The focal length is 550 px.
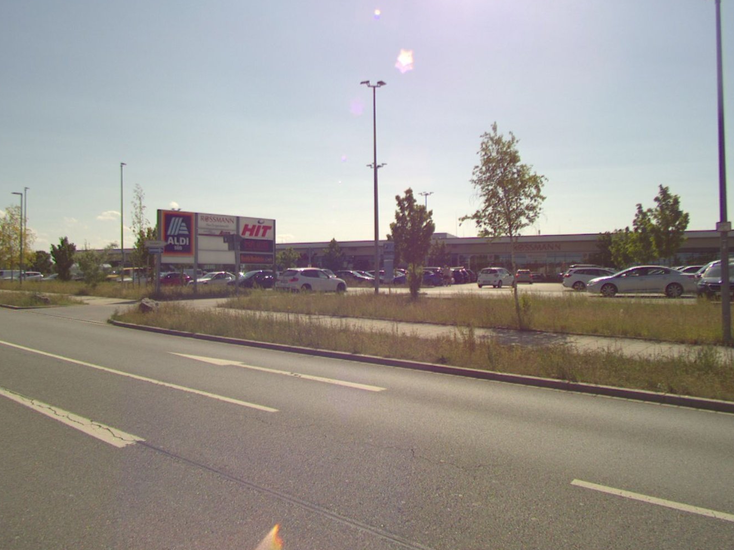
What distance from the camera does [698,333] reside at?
40.9ft

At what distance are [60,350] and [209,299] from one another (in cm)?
1824

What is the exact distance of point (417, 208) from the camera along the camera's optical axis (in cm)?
2562

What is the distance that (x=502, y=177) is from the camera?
52.7 ft

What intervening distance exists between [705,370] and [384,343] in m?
5.77

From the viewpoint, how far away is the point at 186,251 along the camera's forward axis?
29380 millimetres

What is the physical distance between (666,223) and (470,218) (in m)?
21.9

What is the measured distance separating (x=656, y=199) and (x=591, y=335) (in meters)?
23.9

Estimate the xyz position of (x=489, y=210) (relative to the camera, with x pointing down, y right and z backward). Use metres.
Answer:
(-1.81, 3.48, -16.33)

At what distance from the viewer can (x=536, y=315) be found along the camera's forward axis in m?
15.6

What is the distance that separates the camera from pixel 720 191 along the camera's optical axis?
39.1 ft

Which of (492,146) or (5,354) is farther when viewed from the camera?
(492,146)

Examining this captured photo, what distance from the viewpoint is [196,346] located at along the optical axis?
11.2m

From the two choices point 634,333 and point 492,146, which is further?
point 492,146

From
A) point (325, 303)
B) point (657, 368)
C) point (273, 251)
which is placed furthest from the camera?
point (273, 251)

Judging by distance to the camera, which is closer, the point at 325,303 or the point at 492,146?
the point at 492,146

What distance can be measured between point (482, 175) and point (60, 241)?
1870 inches

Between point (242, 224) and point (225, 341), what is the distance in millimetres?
21060

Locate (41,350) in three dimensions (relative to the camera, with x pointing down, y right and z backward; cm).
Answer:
(138, -608, -990)

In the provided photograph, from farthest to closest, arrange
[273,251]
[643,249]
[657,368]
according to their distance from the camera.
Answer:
[643,249]
[273,251]
[657,368]

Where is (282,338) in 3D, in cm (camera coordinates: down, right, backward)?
(134, -187, -1207)

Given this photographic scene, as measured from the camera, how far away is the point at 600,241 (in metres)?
75.2

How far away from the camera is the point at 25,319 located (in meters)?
18.1
